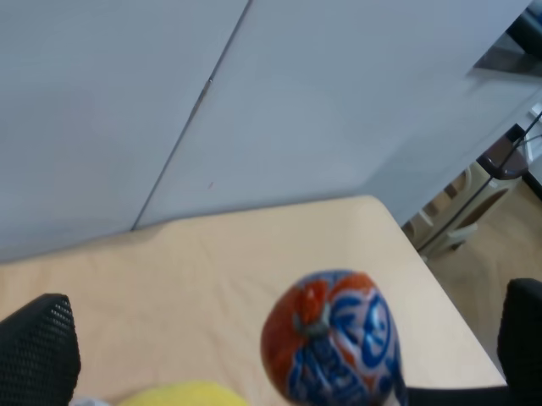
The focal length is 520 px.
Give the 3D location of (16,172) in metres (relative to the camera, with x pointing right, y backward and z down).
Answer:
(-0.213, -0.432, -0.026)

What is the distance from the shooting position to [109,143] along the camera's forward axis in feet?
1.51

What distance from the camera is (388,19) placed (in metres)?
0.52

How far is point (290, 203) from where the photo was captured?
762 mm

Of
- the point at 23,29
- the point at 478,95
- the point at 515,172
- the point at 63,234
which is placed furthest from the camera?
the point at 515,172

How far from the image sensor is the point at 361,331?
88 mm

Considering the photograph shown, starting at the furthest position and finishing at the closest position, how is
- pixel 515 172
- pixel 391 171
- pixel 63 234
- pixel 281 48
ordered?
pixel 515 172 → pixel 391 171 → pixel 63 234 → pixel 281 48

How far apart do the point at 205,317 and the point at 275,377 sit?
470 mm

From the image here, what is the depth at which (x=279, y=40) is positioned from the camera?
1.530 feet

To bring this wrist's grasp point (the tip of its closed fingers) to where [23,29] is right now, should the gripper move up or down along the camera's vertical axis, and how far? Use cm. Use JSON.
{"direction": "up", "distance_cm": 14.0}

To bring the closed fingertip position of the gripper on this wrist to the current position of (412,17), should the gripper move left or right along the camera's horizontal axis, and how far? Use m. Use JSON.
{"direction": "right", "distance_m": 0.142}

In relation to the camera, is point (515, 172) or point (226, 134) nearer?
point (226, 134)

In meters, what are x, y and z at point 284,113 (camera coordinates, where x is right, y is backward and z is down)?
(0.013, -0.563, -0.098)

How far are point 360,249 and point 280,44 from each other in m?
0.37

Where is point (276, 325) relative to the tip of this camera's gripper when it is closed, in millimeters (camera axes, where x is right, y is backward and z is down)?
(-3, 24, -5)

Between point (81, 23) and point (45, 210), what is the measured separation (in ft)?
0.67

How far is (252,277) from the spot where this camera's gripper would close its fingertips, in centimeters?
50.1

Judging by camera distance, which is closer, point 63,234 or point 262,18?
point 262,18

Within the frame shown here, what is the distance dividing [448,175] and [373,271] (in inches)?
16.37

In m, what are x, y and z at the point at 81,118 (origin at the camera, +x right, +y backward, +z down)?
(-0.155, -0.421, -0.069)

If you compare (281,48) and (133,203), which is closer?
(281,48)

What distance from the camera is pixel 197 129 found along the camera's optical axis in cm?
50.8

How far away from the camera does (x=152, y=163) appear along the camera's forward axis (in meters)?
0.51

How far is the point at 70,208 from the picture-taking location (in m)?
0.50

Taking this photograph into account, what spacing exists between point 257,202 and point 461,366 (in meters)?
0.35

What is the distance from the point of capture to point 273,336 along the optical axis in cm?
9.6
